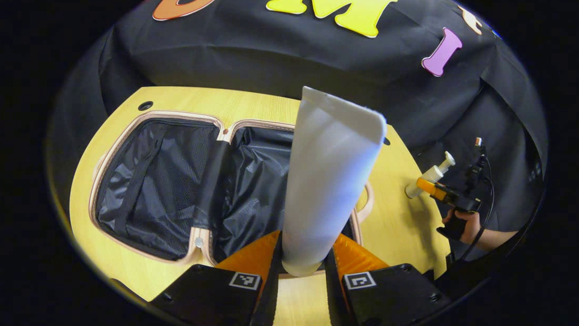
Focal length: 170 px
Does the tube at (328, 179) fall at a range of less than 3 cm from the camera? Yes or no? No.
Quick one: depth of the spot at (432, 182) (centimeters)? 32.1 cm.
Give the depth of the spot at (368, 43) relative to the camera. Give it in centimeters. 33.1 cm.
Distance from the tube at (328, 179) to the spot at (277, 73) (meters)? 0.495 m.
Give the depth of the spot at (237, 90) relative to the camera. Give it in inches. 19.4 in.
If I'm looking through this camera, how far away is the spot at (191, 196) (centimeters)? 24.6 cm.
